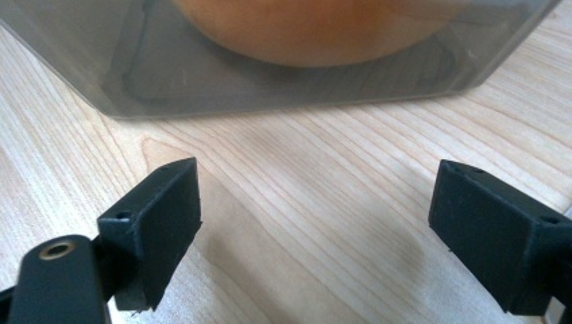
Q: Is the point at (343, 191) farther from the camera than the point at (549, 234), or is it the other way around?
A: The point at (343, 191).
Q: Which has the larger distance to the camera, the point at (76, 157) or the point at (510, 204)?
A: The point at (76, 157).
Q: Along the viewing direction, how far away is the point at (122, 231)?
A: 58 mm.
